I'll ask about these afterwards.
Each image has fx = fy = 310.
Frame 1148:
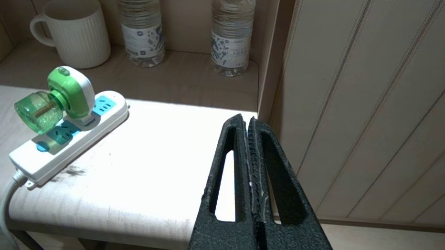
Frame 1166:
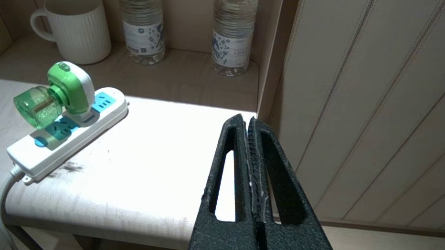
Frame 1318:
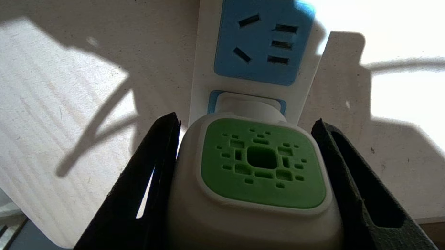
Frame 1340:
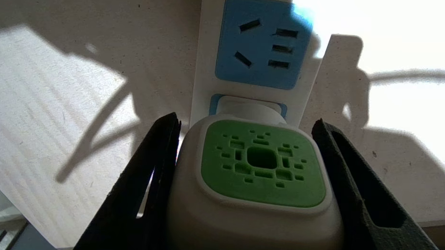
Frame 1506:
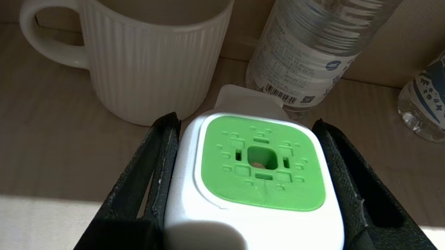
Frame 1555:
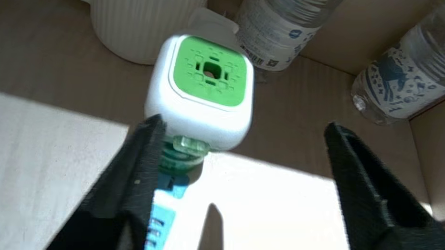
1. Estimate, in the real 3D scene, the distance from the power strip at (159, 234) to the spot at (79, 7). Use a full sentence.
The estimated distance from the spot at (79, 7) to the power strip at (159, 234) is 216 millimetres.
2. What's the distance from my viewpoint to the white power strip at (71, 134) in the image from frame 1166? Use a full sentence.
The distance from the camera to the white power strip at (71, 134) in the image from frame 1166 is 440 millimetres.
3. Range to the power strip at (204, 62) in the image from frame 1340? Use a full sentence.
The camera is separated from the power strip at (204, 62) in the image from frame 1340 by 129 millimetres.
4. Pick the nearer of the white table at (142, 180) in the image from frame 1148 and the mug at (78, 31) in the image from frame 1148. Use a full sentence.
Weighing the white table at (142, 180) in the image from frame 1148 against the mug at (78, 31) in the image from frame 1148 for camera distance, the nearer is the white table.
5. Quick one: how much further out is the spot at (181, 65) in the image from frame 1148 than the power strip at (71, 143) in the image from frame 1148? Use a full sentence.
Taking the power strip at (71, 143) in the image from frame 1148 as the reference, the spot at (181, 65) in the image from frame 1148 is farther away by 188 millimetres.
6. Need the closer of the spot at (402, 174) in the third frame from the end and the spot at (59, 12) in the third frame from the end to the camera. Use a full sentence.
In the depth comparison of the spot at (402, 174) in the third frame from the end and the spot at (59, 12) in the third frame from the end, the closer one is the spot at (59, 12) in the third frame from the end.
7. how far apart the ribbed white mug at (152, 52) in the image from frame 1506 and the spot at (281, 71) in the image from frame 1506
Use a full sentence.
The distance separating the ribbed white mug at (152, 52) in the image from frame 1506 and the spot at (281, 71) in the image from frame 1506 is roughly 95 millimetres.
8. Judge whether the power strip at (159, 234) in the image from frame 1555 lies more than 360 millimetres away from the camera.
no
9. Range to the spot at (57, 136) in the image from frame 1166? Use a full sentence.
The camera is separated from the spot at (57, 136) in the image from frame 1166 by 427 millimetres.
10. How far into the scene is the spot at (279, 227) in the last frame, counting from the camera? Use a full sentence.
By my estimate, the spot at (279, 227) in the last frame is 246 millimetres from the camera.
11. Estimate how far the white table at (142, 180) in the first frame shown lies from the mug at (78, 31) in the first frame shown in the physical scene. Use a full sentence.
As the crow flies, the mug at (78, 31) in the first frame shown to the white table at (142, 180) in the first frame shown is 307 millimetres.
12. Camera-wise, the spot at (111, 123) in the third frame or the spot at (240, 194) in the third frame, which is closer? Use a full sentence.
Between the spot at (111, 123) in the third frame and the spot at (240, 194) in the third frame, the one closer to the camera is the spot at (240, 194) in the third frame.
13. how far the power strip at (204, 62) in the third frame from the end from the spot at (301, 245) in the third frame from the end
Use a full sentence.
The Euclidean distance from the power strip at (204, 62) in the third frame from the end to the spot at (301, 245) in the third frame from the end measures 84 millimetres.
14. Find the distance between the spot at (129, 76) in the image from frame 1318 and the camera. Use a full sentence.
The distance from the camera to the spot at (129, 76) in the image from frame 1318 is 168 millimetres.
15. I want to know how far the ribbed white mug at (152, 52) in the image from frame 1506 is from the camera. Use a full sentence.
The depth of the ribbed white mug at (152, 52) in the image from frame 1506 is 177 millimetres.
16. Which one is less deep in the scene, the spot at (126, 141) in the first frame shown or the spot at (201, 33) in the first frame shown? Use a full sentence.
Of the spot at (126, 141) in the first frame shown and the spot at (201, 33) in the first frame shown, the camera is closer to the spot at (126, 141) in the first frame shown.
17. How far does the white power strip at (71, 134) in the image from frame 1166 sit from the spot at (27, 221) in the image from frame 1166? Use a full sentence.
The distance separating the spot at (27, 221) in the image from frame 1166 and the white power strip at (71, 134) in the image from frame 1166 is roughly 132 millimetres.
